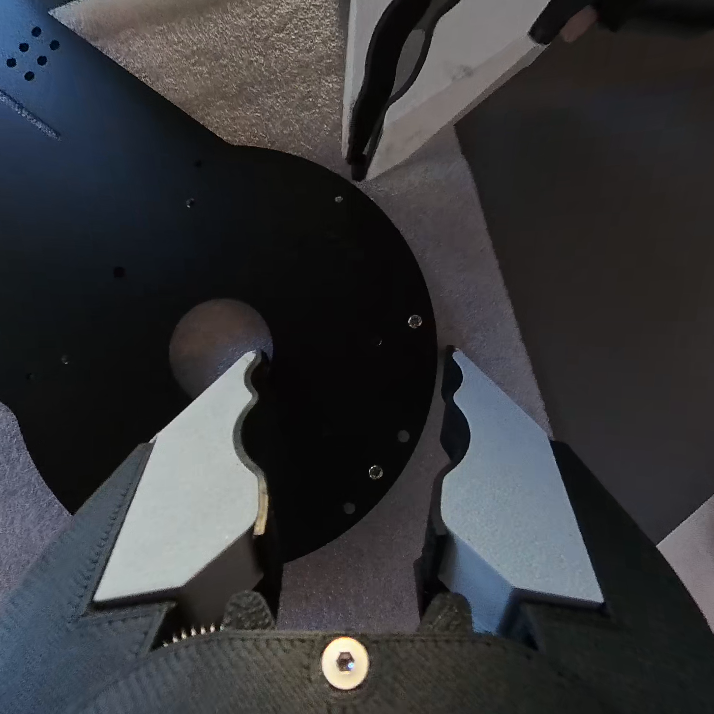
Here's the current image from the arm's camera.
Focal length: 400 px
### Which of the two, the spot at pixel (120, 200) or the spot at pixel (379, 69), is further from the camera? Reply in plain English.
It would be the spot at pixel (120, 200).

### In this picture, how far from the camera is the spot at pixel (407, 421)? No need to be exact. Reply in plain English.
Looks like 0.14 metres.

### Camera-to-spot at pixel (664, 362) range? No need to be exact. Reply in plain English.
The depth is 0.15 metres.

